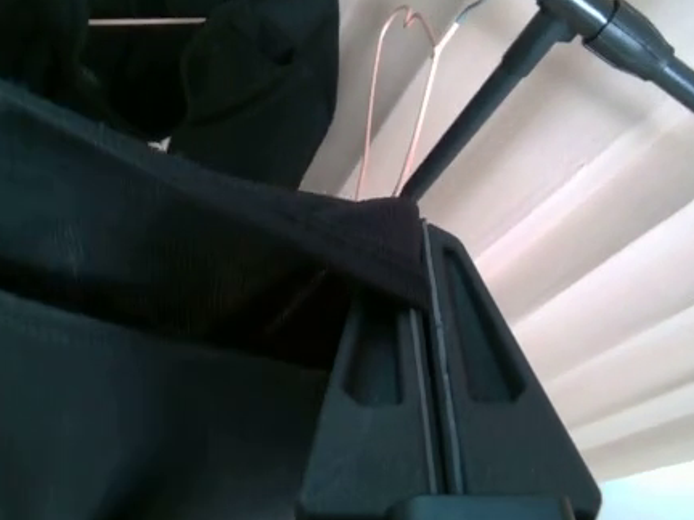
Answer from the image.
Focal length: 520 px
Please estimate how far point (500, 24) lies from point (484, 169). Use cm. That's roughly 22.2 centimetres.
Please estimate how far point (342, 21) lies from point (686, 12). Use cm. That's roughly 37.2 centimetres.
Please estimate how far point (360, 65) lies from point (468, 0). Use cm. That's roughly 16.0 centimetres.
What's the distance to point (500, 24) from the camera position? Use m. I'd say 0.560 metres.
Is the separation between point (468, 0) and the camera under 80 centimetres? yep
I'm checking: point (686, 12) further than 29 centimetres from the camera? yep
